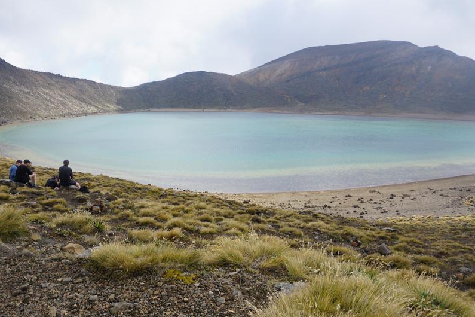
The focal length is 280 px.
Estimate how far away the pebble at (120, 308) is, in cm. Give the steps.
Edges: (109, 309), (133, 305)
Actual size ≈ 26.0 cm
Size in the image = √((133 - 109)² + (309 - 305)²) = 24 px
Depth = focal length · actual size / size in the image = 280 · 26.0 / 24 = 303.3 cm
